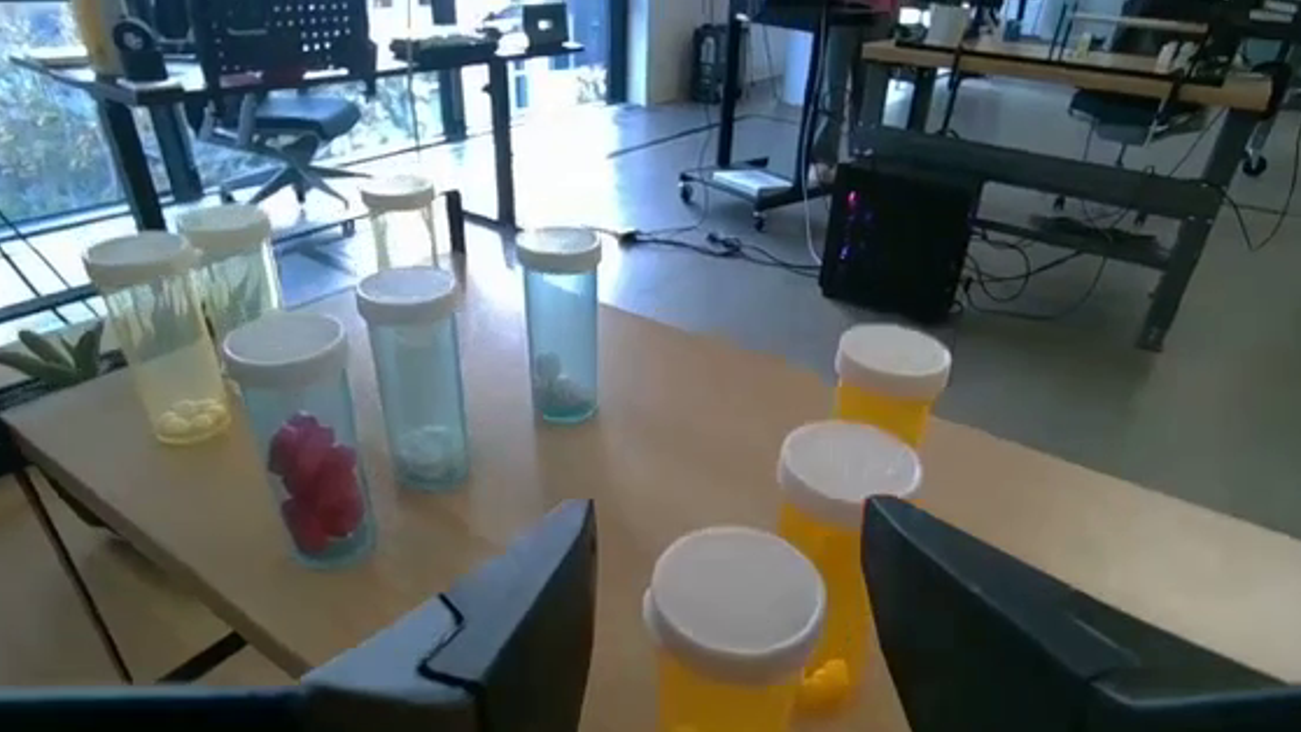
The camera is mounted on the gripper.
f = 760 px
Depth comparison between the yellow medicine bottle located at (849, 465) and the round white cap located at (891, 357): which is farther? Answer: round white cap
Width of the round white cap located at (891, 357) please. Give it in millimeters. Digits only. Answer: 25
